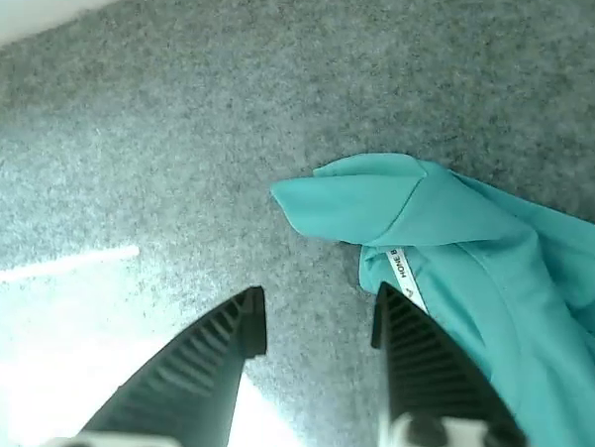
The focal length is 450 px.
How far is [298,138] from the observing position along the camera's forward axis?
0.324m

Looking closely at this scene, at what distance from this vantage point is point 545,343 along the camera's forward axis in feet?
0.764

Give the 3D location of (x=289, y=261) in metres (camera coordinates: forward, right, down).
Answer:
(0.316, -0.006, 0.027)

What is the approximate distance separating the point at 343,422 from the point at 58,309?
0.792 ft

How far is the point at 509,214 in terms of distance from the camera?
0.814 ft

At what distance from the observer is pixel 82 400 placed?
13.63 inches

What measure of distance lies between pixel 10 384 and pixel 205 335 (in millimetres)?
352

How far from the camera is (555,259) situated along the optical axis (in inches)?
10.22

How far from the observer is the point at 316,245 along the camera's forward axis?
0.311 metres

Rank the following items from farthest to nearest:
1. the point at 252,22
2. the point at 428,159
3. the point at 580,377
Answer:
the point at 252,22 > the point at 428,159 > the point at 580,377

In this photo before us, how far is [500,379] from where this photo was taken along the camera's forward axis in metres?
0.247

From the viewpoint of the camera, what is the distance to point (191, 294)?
1.090 feet

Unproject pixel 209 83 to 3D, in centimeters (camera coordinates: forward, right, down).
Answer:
(35.0, -6.9, -10.9)

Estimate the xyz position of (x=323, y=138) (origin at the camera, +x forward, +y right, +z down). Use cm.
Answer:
(31.9, 1.8, -6.1)

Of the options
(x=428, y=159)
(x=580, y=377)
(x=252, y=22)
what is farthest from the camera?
(x=252, y=22)

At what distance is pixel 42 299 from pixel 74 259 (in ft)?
0.147

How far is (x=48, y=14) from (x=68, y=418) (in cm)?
34.3

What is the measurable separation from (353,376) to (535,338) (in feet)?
0.369

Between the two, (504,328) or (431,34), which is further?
(431,34)

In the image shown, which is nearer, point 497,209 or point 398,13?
point 497,209

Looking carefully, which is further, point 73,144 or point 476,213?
point 73,144

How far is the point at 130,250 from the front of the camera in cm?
35.1

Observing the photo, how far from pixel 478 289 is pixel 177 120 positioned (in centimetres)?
25.1
